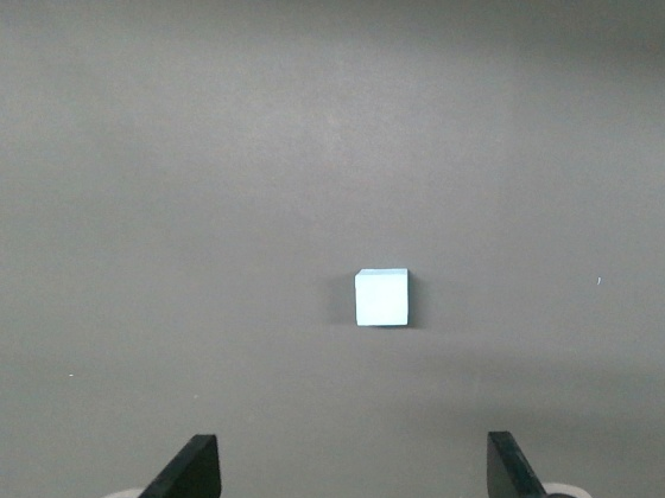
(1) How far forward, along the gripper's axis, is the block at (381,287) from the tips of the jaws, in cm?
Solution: ~37.4 cm
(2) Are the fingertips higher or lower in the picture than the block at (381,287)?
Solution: lower
